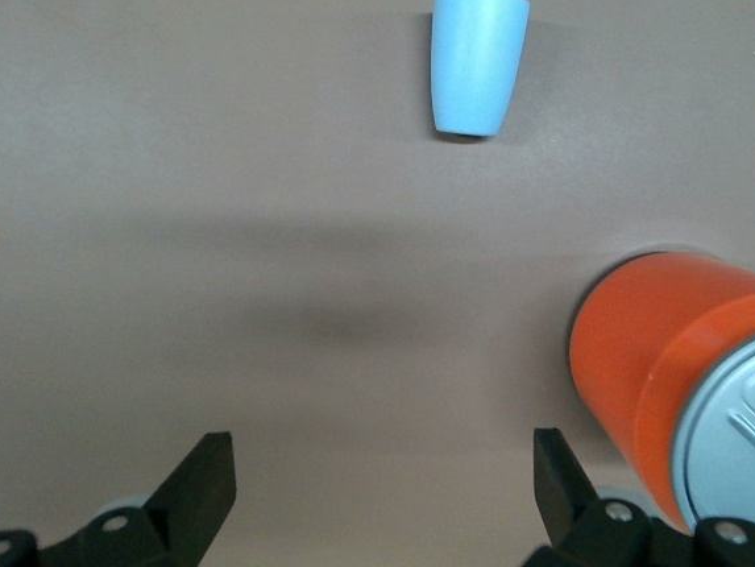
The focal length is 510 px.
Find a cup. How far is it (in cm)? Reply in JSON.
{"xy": [477, 23], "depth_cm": 37.8}
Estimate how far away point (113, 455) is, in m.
0.523
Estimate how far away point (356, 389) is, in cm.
50.2
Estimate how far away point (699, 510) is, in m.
0.289
